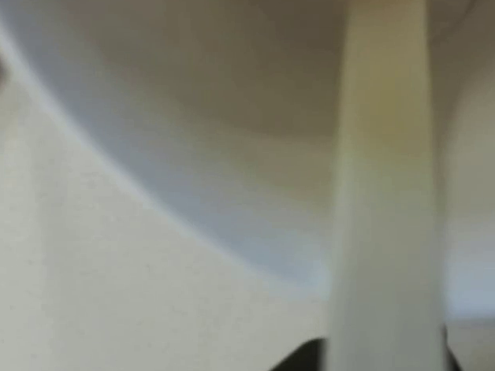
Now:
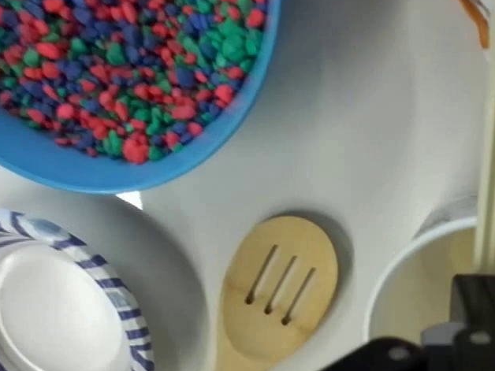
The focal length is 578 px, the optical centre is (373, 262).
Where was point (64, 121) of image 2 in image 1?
out of view
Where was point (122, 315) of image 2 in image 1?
out of view
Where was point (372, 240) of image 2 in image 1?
out of view
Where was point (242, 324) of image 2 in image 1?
out of view
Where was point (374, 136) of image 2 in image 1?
out of view
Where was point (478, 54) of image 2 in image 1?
out of view
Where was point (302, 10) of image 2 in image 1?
out of view
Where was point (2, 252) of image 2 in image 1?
out of view
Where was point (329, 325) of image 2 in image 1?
[2, 111]
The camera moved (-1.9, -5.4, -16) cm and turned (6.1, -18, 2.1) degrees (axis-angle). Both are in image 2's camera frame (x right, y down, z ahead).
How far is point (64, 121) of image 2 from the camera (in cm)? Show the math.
Same point in image 1: out of view, so can't triangulate
Depth by eye: about 26.4 cm
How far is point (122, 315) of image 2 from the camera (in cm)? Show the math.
Same point in image 1: out of view, so can't triangulate
Depth by eye: about 30.5 cm
